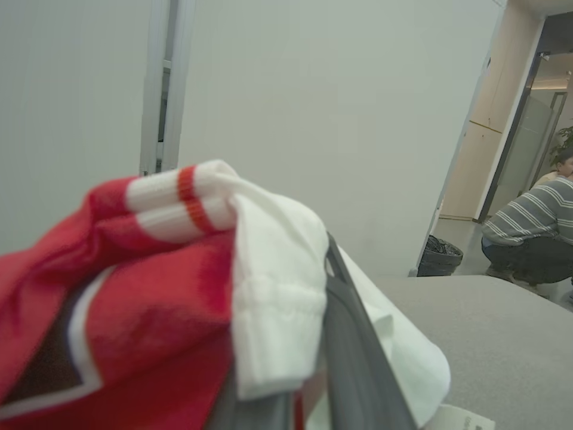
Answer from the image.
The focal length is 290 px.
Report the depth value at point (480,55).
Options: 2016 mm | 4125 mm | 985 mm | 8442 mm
985 mm
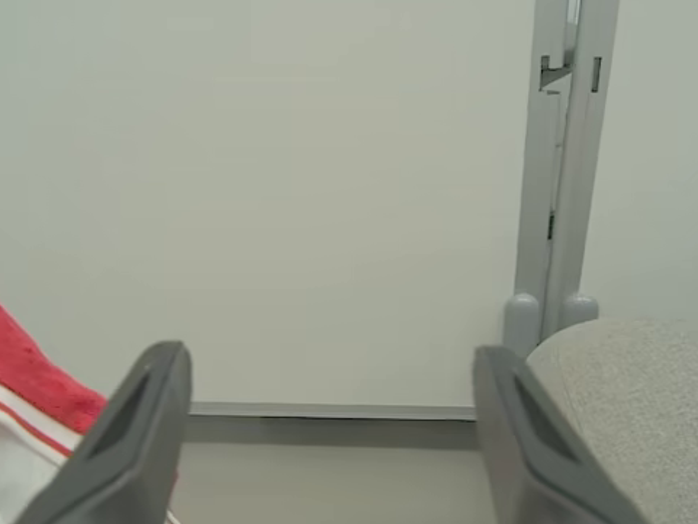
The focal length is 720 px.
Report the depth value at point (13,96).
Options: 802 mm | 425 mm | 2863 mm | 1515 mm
802 mm
